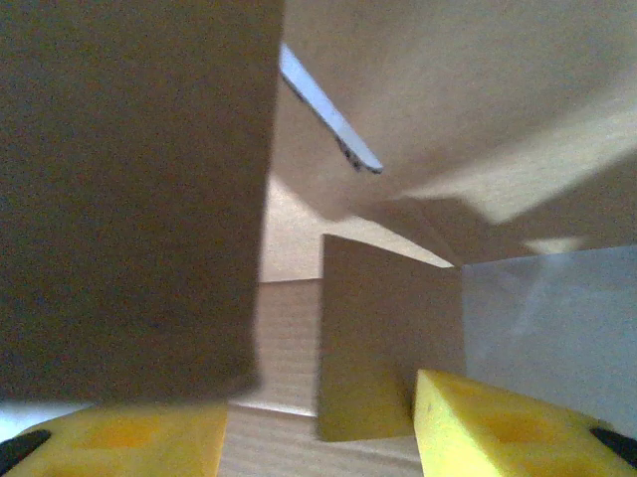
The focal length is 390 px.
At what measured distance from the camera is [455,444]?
69mm

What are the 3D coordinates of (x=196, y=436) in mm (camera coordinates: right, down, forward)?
(-23, 36, 72)

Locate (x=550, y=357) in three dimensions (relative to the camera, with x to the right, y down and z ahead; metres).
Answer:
(0.060, 0.030, 0.101)

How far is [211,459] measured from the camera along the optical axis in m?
0.082

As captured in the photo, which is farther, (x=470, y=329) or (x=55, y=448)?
(x=470, y=329)

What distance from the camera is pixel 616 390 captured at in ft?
0.301

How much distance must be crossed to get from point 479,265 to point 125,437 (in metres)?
0.099

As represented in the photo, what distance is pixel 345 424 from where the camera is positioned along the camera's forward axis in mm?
87

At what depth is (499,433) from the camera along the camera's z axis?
70 mm

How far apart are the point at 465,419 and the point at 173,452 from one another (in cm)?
4.9

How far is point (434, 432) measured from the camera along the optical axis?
0.262ft

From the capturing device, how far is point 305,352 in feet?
0.473

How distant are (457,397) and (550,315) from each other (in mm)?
46

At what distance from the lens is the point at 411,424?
96mm

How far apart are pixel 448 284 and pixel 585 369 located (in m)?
0.040

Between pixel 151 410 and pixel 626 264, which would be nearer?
pixel 151 410

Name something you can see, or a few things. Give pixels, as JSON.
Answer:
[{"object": "dark panel", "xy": [129, 200]}]

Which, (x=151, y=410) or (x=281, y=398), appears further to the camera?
(x=281, y=398)
